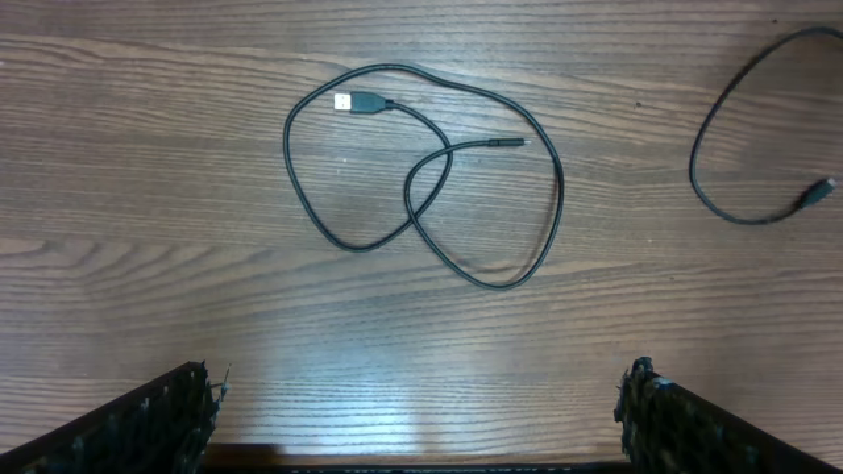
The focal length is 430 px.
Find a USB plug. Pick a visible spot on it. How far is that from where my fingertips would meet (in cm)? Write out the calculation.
Where the fingertips would meet: at (418, 389), depth ≈ 9.5 cm
USB plug: at (361, 103), depth ≈ 34.7 cm
Forward = object depth − fingertip depth = 34.7 − 9.5 = 25.2 cm
Right of the fingertips ≈ -4.9 cm
Down from the fingertips ≈ -14.3 cm
Total distance = √(forward² + right² + down²) = √(25.2² + (-4.9)² + (-14.3)²) = 29.4 cm
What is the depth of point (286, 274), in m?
0.372
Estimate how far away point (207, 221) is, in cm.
36.0
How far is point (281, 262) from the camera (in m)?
0.370
